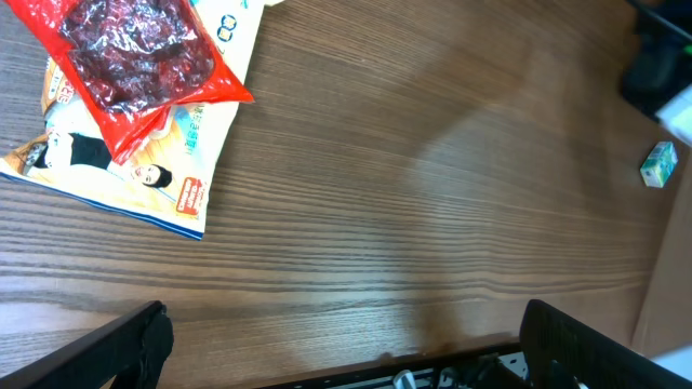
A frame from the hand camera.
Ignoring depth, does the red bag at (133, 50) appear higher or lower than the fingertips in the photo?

In the photo, the red bag at (133, 50) appears higher than the fingertips.

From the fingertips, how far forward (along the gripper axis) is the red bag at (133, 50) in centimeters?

About 16.9 cm, forward only.

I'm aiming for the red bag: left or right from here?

I'm going with left.

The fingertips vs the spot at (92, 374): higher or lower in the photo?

In the photo, the fingertips appear higher than the spot at (92, 374).

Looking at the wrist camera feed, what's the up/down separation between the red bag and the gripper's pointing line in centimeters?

Roughly 5.8 cm up.

